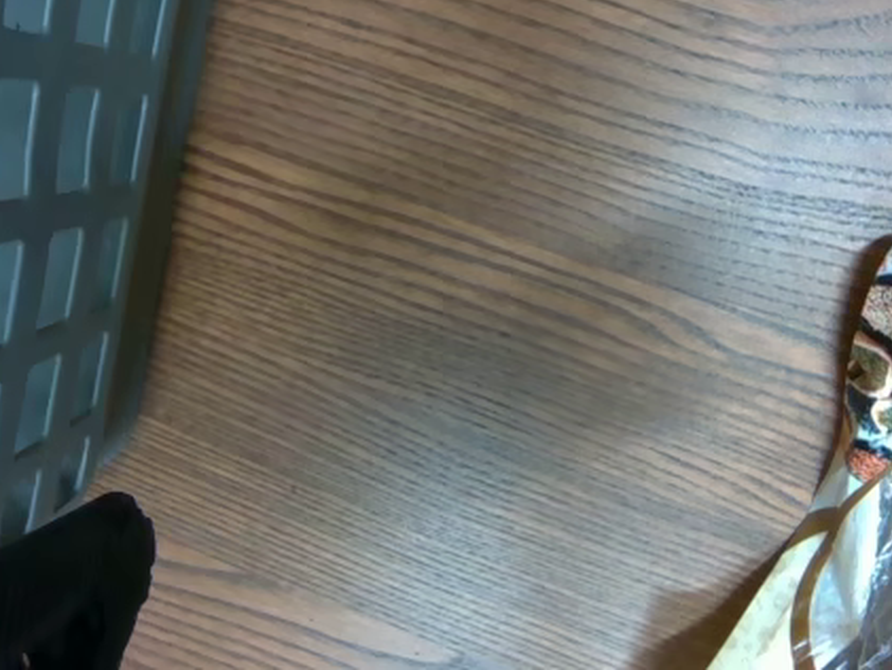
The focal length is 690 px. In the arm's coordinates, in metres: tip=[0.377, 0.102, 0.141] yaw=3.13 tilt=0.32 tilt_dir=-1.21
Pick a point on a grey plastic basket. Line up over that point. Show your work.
Grey plastic basket: pixel (5, 3)
Where the gripper would land: (564, 322)
Error right in the picture ≈ -0.105 m
Error up in the picture ≈ 0.082 m
Picture right, in the arm's axes = (cos(yaw), sin(yaw)) = (cos(3.13), sin(3.13)) = (-1.000, 0.012)
Picture up, in the arm's axes = (-sin(yaw), cos(yaw)) = (-0.012, -1.000)
Move = error right · picture right + error up · picture up = -0.105 · (-1.000, 0.012) + 0.082 · (-0.012, -1.000) = (0.104, -0.083) m
Goal = tip + move = (0.377, 0.102) + (0.104, -0.083) = (0.481, 0.019) m
Length of the move = √(0.104² + (-0.083)²) = 0.133 m
Already lined up (within 0.02 m)? 0.133 ≥ 0.02, so no
